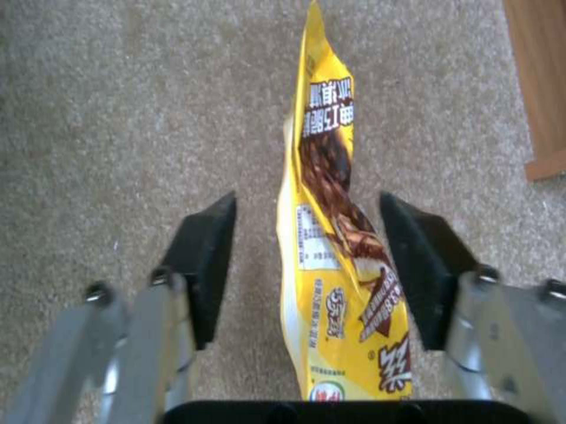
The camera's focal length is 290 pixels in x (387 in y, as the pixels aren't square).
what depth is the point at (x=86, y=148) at The distance between the lens and the point at (x=86, y=148) is 17.9 centimetres.
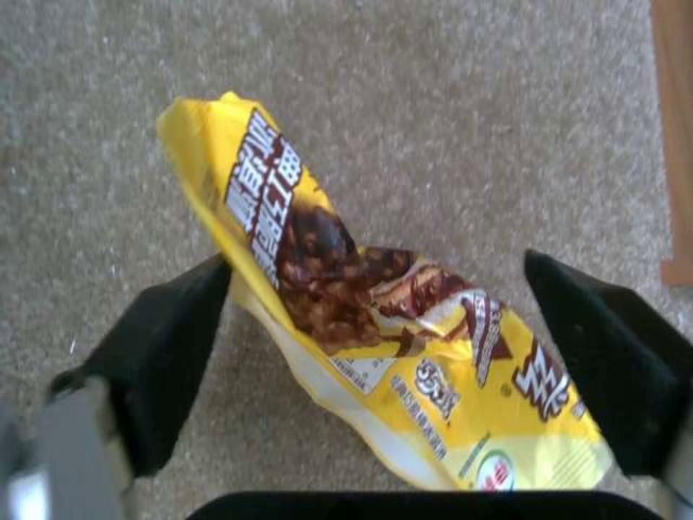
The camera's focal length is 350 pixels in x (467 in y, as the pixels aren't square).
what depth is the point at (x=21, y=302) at The distance between the lens and the point at (x=21, y=302) is 13.2 centimetres.
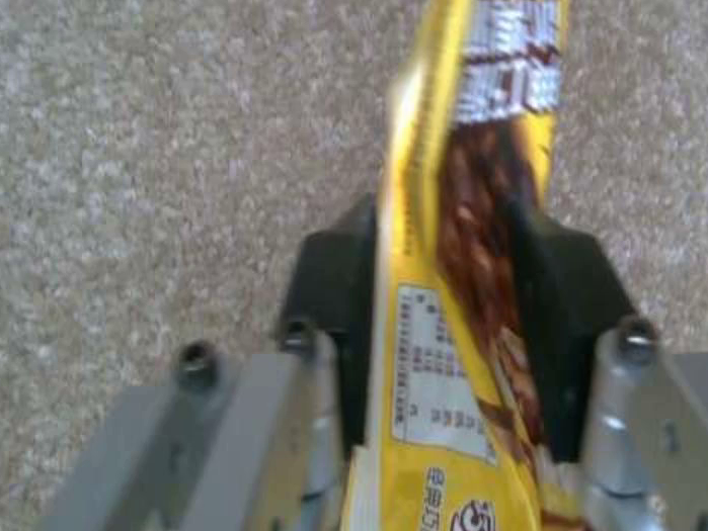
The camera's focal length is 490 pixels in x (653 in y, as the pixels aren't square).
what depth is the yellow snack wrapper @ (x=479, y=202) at The distance between the lens and the yellow snack wrapper @ (x=479, y=202) is 11.4 centimetres.
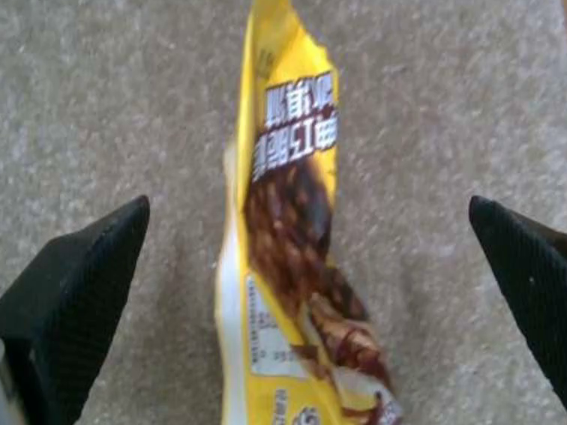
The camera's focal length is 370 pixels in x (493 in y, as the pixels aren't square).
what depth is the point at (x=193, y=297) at The distance between the lens and the point at (x=193, y=297) is 15.8 centimetres.
